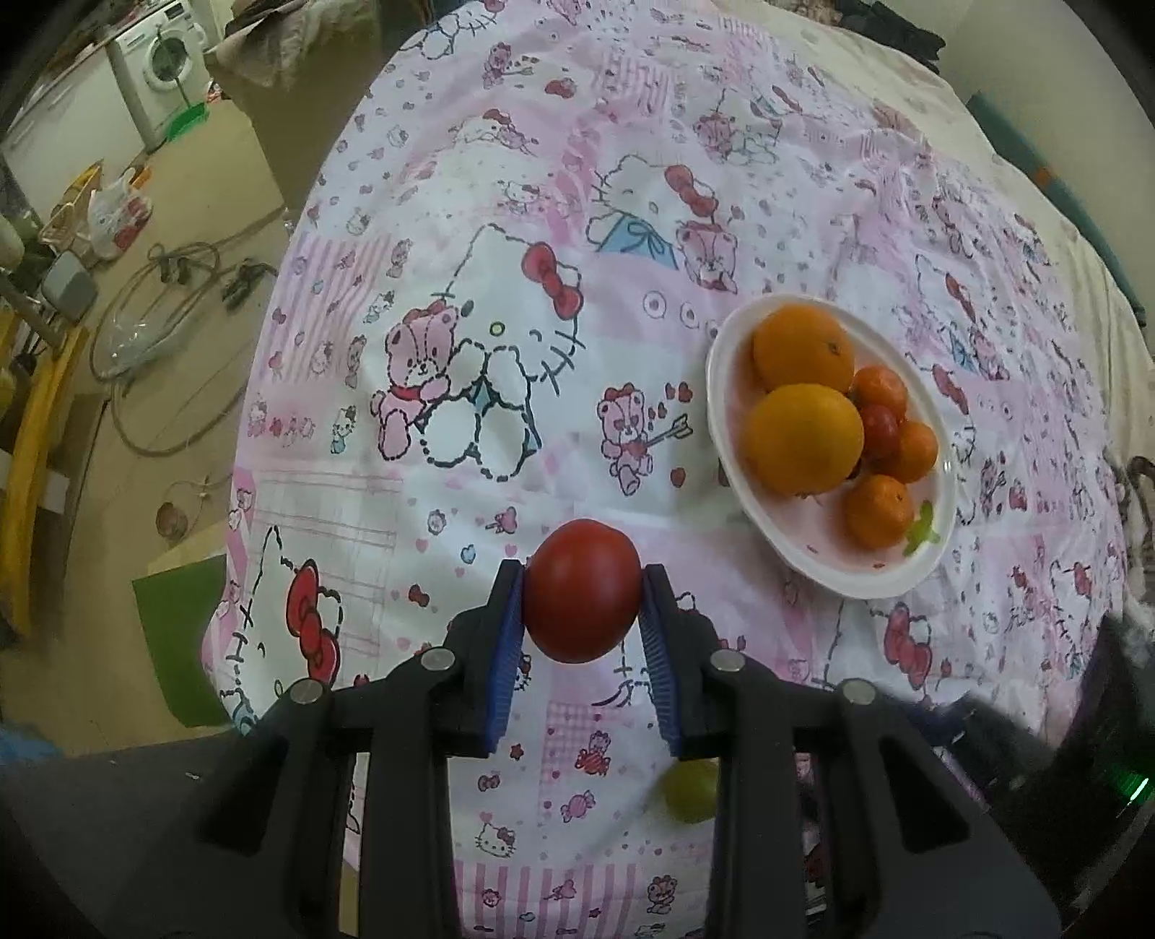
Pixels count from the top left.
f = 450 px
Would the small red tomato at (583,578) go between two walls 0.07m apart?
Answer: yes
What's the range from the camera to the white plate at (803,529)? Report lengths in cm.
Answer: 21.8cm
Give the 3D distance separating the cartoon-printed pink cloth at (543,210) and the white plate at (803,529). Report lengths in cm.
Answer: 23.5cm
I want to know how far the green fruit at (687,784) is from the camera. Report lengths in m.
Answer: 0.152m
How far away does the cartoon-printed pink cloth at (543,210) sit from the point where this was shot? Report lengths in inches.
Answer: 9.2in
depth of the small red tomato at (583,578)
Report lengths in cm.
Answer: 10.6cm
